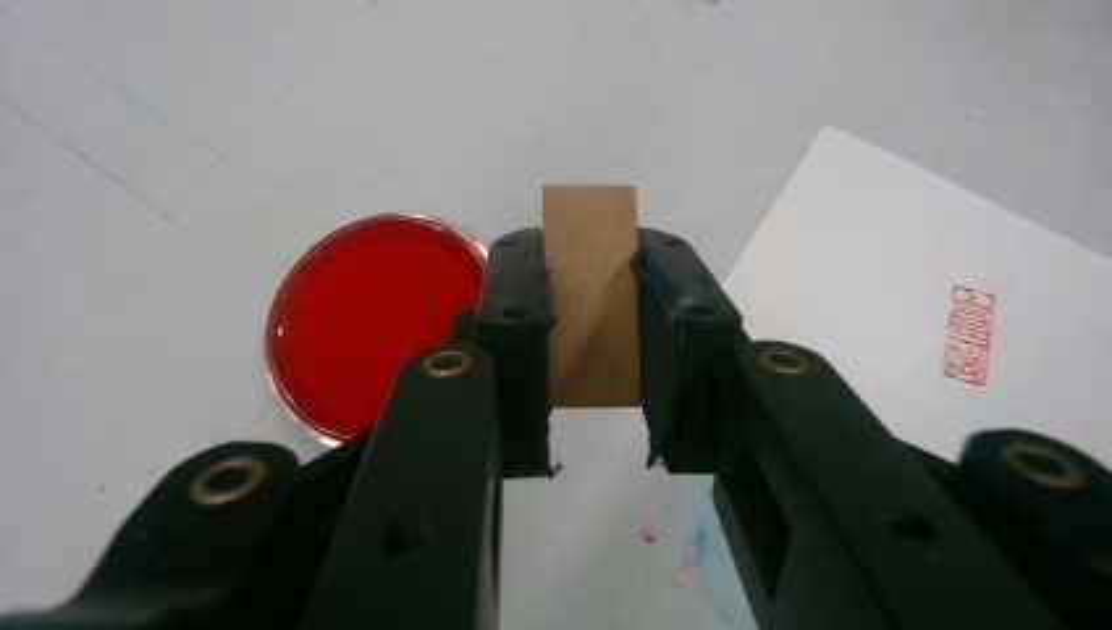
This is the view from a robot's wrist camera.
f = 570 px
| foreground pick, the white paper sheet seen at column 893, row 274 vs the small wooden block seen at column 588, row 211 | small wooden block |
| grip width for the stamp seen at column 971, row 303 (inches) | 0.5 |
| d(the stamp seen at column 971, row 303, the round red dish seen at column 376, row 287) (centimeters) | 19.5 |
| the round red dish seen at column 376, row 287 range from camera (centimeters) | 18.5 |
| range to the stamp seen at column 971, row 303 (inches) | 7.3 |
